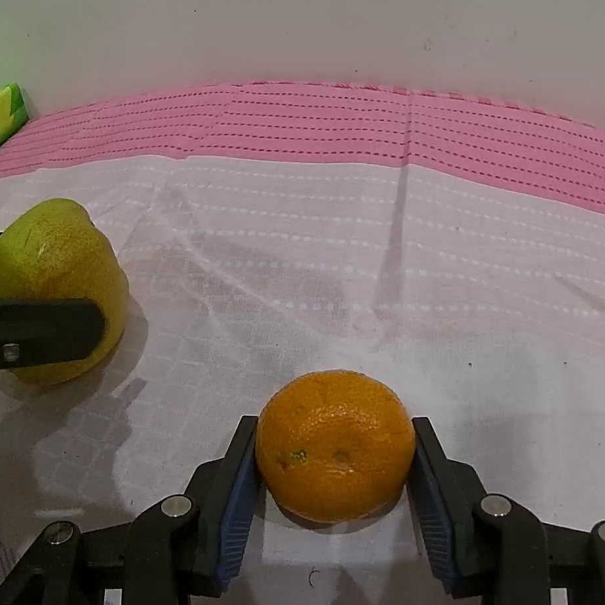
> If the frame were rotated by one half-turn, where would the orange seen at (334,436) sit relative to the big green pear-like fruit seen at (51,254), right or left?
left
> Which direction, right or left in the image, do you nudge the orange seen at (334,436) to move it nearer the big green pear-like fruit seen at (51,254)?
left
